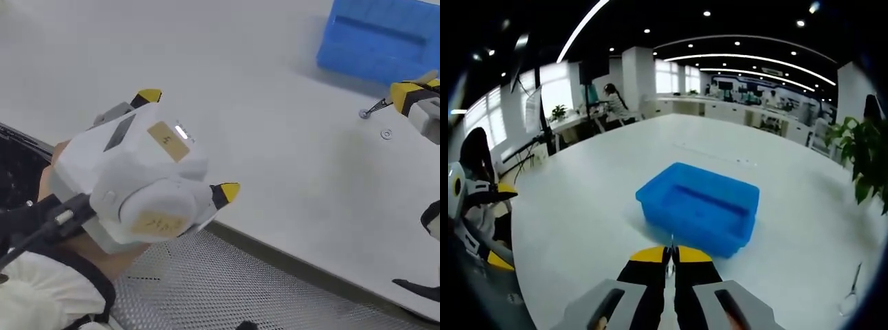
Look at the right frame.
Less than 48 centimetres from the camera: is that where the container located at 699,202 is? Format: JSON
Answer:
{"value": true}
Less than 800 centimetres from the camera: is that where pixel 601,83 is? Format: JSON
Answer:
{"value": true}
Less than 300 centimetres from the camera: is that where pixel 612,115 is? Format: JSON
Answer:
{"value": true}
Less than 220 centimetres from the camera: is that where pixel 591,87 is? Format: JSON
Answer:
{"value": true}
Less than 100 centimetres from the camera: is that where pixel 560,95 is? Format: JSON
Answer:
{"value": false}
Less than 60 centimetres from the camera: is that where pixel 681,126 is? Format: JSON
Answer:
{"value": false}
